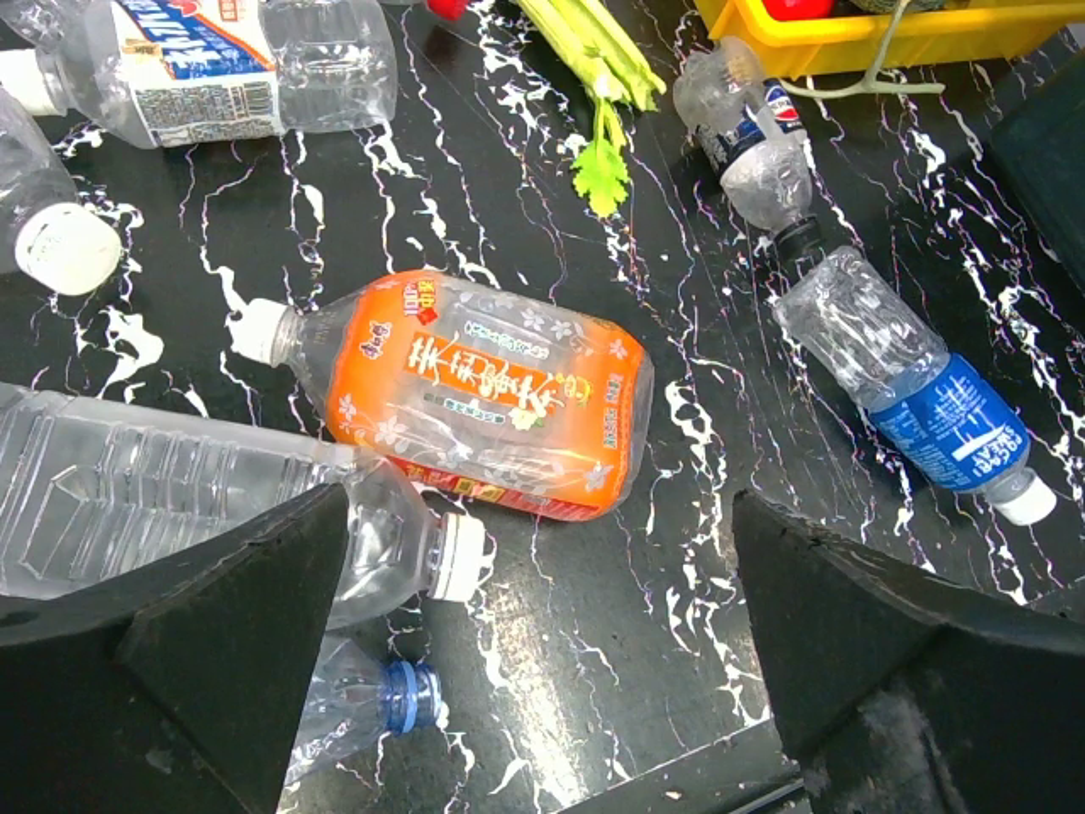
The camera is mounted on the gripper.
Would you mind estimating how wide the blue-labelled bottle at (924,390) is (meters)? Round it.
Approx. 0.06 m

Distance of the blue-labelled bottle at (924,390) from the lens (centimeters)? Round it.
Approx. 40 cm

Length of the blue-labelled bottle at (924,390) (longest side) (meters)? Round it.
Approx. 0.21 m

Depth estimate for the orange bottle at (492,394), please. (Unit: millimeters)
Approx. 306 mm

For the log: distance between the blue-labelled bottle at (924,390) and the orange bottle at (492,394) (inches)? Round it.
Approx. 11 in

